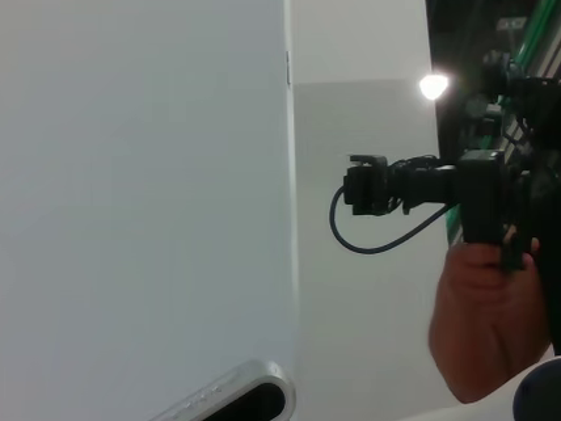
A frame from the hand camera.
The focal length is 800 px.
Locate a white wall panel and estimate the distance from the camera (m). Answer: x=123, y=165, 0.9 m
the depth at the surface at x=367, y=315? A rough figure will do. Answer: 1.7 m
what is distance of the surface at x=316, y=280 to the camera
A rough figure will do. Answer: 1.8 m
